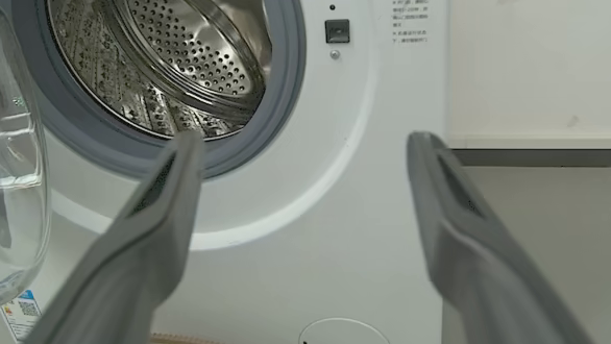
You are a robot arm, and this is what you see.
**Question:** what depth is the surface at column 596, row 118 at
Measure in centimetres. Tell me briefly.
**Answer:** Somewhere near 103.7 cm.

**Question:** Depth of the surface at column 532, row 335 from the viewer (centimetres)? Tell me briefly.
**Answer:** The camera is 7.2 cm from the surface at column 532, row 335.

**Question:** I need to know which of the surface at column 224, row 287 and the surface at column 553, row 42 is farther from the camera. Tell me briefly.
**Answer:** The surface at column 553, row 42.

